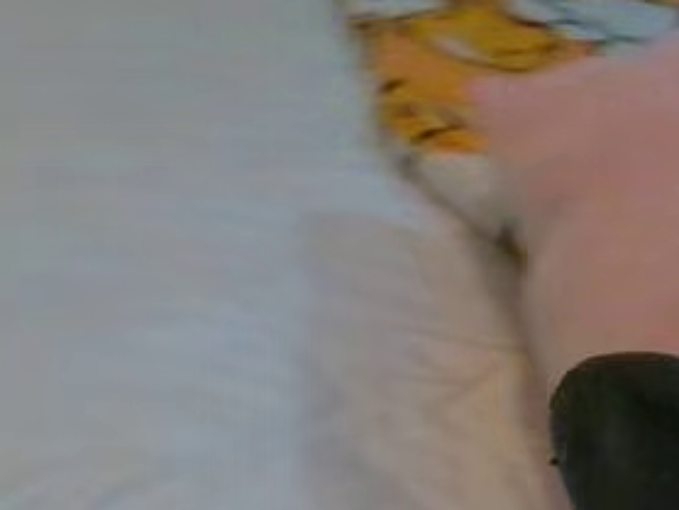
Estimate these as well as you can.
The photo places pixel column 323, row 391 at a depth of 40 cm.
Pixel column 265, row 247 has a depth from the camera of 50 cm.
Relative to the camera, pixel column 377, row 330 sits at a depth of 44 cm.
Comparing pixel column 360, row 120 with pixel column 98, row 255, the nearer to the camera is pixel column 98, row 255.
Of pixel column 406, row 335 and pixel column 330, row 447, the camera is farther from pixel column 406, row 335.
A straight line from pixel column 377, row 330 to pixel column 360, row 120 would be 25 cm long.
A straight line from pixel column 323, row 391 to pixel column 98, row 255 would be 14 cm long.
